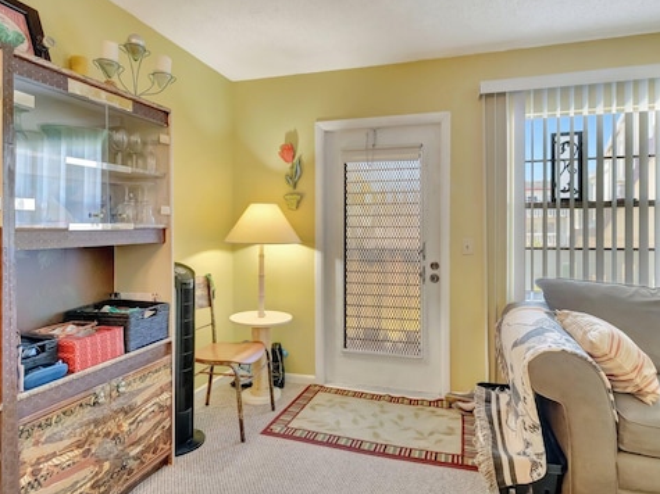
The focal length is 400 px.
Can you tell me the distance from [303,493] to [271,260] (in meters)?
1.72

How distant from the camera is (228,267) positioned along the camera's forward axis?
10.6ft

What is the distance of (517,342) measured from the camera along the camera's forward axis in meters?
1.84

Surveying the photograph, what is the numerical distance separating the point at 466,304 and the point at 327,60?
2.02m

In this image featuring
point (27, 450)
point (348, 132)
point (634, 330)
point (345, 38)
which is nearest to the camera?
point (27, 450)

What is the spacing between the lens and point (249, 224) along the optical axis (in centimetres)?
274

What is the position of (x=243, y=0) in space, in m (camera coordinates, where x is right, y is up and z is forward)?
(-0.46, 1.33, 2.13)

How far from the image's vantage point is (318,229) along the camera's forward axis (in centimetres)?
303

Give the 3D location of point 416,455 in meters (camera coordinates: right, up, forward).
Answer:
(0.47, -1.12, 2.13)

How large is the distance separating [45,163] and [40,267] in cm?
49

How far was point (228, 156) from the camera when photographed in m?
3.23

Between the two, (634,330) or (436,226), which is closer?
(634,330)

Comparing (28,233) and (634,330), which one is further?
(634,330)

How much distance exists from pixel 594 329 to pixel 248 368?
2.37 m

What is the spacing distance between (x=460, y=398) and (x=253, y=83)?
2838mm

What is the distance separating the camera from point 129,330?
1868mm

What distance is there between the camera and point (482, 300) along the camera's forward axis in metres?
2.71

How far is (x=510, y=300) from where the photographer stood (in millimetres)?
2637

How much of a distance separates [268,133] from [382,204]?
3.55 ft

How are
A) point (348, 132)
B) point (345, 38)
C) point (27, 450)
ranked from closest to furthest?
point (27, 450) → point (345, 38) → point (348, 132)

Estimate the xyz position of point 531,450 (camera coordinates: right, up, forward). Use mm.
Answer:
(882, -886, 1705)

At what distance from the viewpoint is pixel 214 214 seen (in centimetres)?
304
